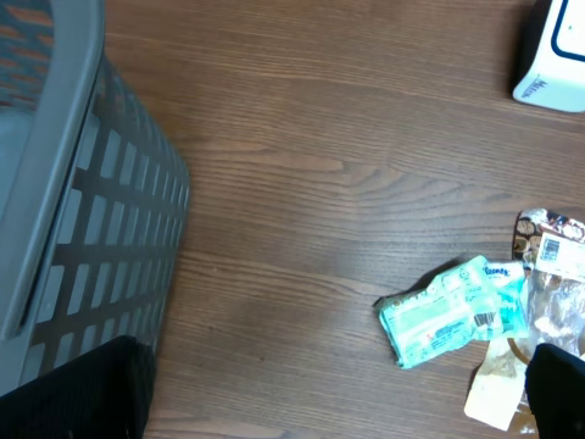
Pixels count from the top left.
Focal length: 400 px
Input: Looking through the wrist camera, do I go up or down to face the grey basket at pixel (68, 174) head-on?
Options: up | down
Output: up
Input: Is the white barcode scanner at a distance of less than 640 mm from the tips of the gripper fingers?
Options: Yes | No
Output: Yes
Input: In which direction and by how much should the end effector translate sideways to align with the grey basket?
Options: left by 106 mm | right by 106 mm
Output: left by 106 mm
